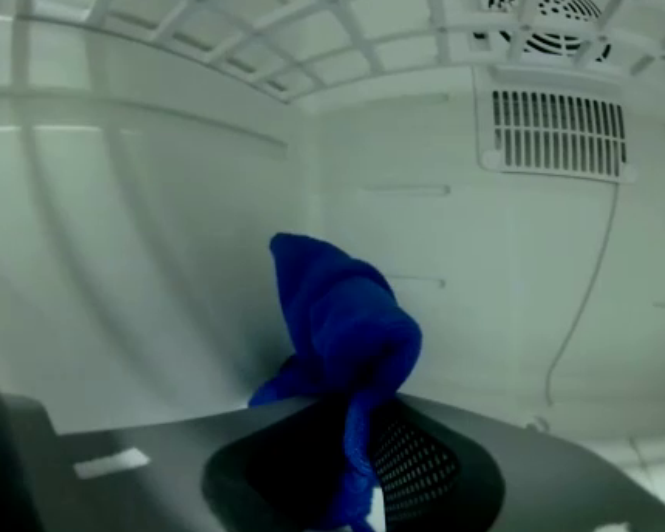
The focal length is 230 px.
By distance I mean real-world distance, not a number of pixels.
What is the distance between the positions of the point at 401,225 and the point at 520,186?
3.06 inches

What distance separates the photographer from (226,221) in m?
0.12

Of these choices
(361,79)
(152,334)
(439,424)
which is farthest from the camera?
(361,79)

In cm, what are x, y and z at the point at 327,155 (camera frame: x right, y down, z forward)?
(-0.5, -7.9, 15.9)

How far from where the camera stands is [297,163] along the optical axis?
162 millimetres

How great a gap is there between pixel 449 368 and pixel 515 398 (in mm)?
57

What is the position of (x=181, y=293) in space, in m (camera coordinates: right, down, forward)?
(-0.070, 0.012, 0.100)

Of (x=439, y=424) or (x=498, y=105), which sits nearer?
(x=439, y=424)

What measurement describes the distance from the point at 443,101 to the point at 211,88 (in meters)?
0.13

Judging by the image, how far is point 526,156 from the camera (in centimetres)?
10.3

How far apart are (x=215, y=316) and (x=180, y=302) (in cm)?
2.2

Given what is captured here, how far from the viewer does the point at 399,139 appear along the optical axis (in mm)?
136

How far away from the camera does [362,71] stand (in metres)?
0.11

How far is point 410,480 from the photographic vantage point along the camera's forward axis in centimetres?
6.4

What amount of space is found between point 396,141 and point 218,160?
0.345 ft

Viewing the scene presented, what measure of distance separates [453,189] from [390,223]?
45mm

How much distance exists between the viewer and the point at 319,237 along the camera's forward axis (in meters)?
0.17

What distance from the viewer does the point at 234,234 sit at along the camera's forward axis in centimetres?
12.5

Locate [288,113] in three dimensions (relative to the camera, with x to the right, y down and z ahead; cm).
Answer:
(-3.3, -10.6, 14.8)

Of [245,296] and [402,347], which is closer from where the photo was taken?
[402,347]

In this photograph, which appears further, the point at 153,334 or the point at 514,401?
the point at 514,401

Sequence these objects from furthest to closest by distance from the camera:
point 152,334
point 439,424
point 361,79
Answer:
point 361,79, point 152,334, point 439,424

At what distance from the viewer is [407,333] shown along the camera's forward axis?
90 mm
